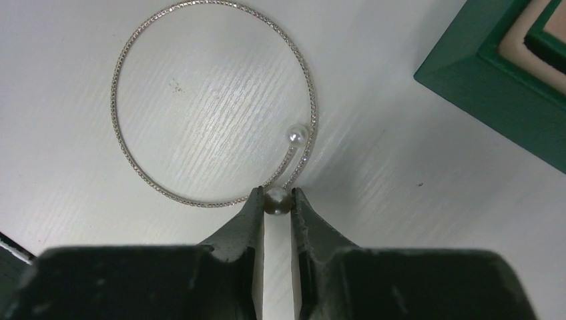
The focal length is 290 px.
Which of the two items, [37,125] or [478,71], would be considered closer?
[478,71]

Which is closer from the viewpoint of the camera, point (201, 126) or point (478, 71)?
point (478, 71)

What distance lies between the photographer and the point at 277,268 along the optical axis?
16.1 cm

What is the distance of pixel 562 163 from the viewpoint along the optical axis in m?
0.122

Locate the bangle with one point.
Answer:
(113, 107)

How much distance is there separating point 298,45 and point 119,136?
0.110 metres

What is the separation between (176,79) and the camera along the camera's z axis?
0.497ft

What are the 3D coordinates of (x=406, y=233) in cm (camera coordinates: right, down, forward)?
(6.5, 3.7, 14.9)

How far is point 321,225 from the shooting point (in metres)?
0.093

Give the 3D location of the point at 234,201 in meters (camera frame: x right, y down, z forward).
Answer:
(-0.026, 0.022, 0.157)

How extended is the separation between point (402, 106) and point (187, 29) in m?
0.114

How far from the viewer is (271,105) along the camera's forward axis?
14.7 cm

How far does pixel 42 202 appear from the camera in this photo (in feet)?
0.573

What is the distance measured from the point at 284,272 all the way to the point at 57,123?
0.509 feet

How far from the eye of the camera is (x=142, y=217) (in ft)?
0.548

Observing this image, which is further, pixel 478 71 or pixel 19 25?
pixel 19 25

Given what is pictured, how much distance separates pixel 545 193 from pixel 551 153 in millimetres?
29

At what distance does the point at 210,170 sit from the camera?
157mm

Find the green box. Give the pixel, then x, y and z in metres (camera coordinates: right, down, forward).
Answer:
(480,74), at (0.063, -0.027, 0.090)
